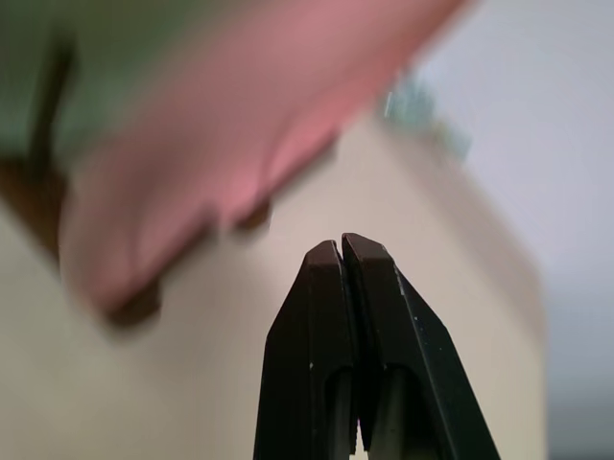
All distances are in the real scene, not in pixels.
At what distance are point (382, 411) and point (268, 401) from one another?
1.9 cm

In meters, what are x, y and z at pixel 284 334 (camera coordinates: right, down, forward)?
(-0.003, 0.018, 0.065)

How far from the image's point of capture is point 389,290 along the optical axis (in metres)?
0.069

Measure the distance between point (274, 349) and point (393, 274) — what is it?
0.027 m

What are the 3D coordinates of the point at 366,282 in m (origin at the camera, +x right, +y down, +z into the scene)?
(0.012, 0.010, 0.071)

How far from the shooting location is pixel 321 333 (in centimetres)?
6.3

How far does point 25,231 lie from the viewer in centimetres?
17.0

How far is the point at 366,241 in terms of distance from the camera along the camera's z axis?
90mm

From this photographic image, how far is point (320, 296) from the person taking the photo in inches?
2.77

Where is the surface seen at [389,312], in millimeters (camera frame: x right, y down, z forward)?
(15, 14, 65)

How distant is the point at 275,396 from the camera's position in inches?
2.26

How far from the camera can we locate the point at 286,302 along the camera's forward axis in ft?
0.236

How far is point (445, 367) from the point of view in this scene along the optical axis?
0.060m

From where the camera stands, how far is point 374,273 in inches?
2.88
